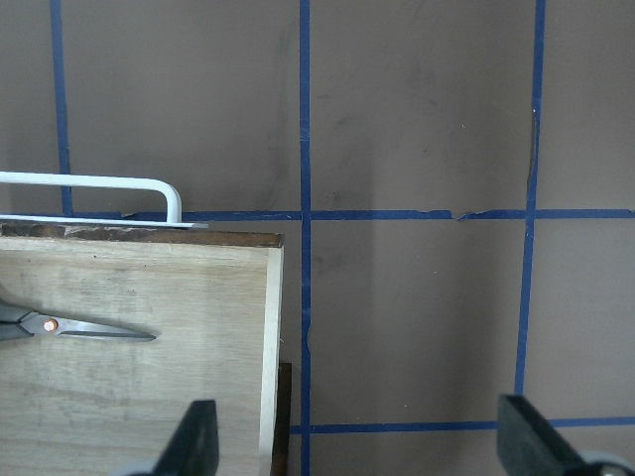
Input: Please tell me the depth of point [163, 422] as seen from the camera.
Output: about 36 cm
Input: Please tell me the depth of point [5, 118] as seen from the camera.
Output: about 46 cm
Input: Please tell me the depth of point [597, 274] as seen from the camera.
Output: about 50 cm
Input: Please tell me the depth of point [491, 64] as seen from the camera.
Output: about 47 cm
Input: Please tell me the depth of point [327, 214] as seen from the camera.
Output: about 48 cm
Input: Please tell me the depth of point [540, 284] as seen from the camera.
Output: about 50 cm
